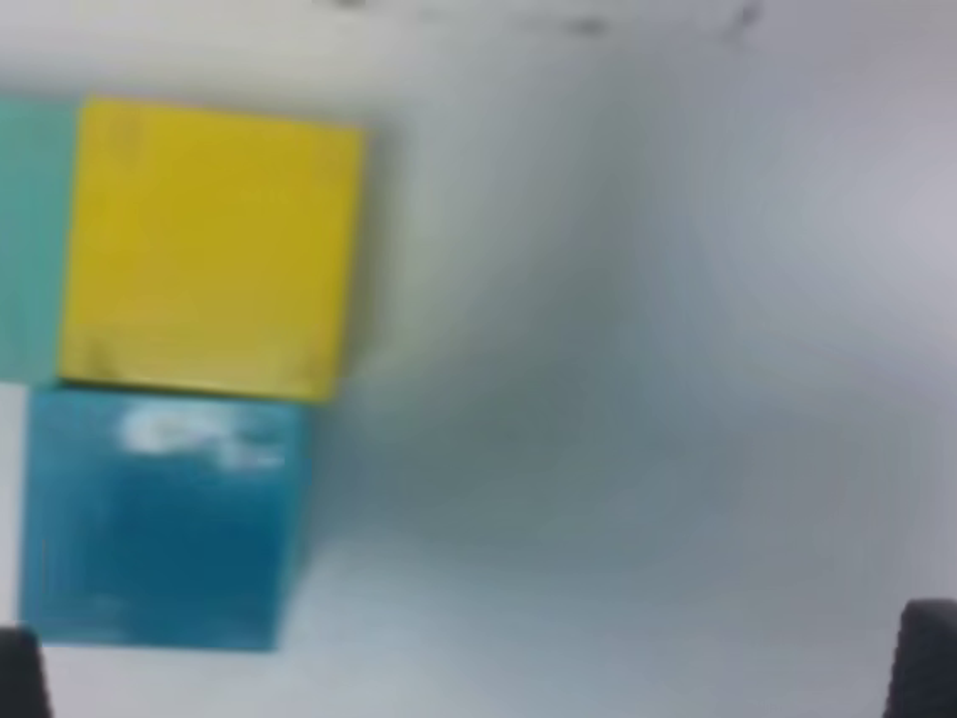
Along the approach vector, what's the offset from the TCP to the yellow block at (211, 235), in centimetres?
4.8 centimetres
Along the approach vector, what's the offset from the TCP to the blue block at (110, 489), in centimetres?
3.4 centimetres
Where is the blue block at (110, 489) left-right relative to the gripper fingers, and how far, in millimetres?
left 49 millimetres
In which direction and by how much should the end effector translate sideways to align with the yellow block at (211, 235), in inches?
left 1.3 inches
